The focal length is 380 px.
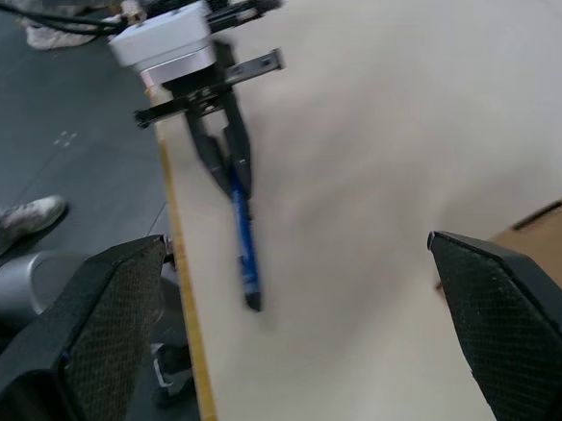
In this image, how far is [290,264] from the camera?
239 millimetres

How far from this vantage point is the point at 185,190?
0.895 feet

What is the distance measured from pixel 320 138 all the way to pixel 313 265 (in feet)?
0.341

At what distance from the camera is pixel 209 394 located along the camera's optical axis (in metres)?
0.206

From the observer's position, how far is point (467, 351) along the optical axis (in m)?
0.085

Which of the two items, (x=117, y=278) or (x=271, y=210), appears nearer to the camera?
(x=117, y=278)

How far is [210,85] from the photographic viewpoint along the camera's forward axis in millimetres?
236

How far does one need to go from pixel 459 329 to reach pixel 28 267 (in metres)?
0.421

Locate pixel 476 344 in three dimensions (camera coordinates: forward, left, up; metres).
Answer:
(0.080, -0.042, -0.029)

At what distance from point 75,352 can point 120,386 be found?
1.7 centimetres

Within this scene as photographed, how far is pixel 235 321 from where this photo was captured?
8.80 inches

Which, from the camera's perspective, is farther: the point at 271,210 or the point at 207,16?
the point at 271,210

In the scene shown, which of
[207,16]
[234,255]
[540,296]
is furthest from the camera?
[234,255]

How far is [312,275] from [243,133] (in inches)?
4.03

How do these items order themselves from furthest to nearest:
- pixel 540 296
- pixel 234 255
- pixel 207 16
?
pixel 234 255 > pixel 207 16 > pixel 540 296

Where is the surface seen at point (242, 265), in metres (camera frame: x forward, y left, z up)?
(0.236, 0.024, -0.034)

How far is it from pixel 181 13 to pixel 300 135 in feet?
0.450

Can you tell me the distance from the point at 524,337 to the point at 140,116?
0.875ft

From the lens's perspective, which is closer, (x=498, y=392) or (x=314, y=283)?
(x=498, y=392)

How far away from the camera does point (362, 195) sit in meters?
0.262

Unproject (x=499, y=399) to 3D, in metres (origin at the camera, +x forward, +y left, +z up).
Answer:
(0.072, -0.042, -0.037)

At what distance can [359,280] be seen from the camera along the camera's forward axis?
23.1 cm

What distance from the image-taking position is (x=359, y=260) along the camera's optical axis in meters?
0.237
